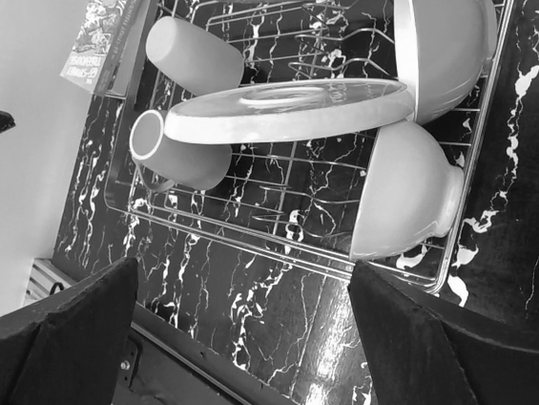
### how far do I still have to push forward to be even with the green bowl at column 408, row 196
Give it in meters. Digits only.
0.086

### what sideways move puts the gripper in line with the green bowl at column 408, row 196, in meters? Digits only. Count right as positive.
0.109

